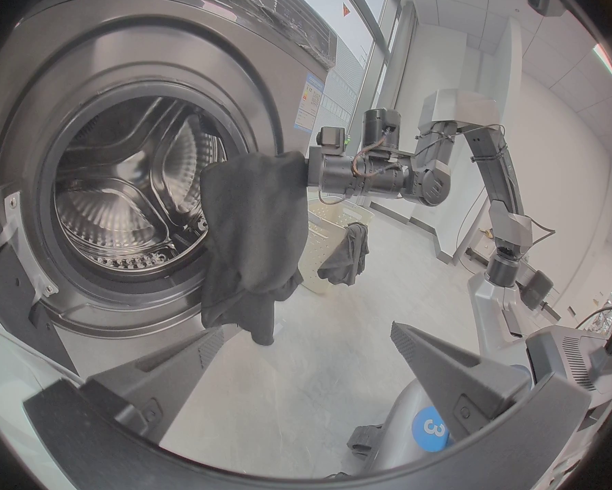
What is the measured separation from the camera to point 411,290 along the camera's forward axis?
3.283ft

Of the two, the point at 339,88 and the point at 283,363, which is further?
the point at 339,88

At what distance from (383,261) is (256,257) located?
46.33 inches

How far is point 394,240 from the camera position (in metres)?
1.627

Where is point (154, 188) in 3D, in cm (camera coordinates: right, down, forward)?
(-39.7, -14.6, 36.2)

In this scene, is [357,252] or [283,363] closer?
[283,363]

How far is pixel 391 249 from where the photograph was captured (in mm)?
1418

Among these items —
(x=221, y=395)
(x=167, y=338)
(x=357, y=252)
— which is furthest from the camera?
(x=357, y=252)

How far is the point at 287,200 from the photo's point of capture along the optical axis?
0.225m

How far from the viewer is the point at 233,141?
8.75 inches

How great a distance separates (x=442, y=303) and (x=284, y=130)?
1.281 meters

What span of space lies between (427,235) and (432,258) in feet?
2.530

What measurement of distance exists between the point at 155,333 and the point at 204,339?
1.002 ft

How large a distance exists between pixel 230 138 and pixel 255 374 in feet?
1.890

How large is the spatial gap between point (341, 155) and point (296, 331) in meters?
0.585

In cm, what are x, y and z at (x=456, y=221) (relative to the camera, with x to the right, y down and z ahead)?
(158.6, -23.4, 152.0)

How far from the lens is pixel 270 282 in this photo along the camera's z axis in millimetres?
240

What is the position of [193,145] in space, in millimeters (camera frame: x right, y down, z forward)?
(-328, -288, 421)

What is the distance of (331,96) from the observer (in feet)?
3.999

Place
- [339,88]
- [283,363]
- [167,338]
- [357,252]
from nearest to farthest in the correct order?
[167,338] → [283,363] → [357,252] → [339,88]

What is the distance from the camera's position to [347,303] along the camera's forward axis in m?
0.789

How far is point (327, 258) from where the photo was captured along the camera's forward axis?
67.2cm
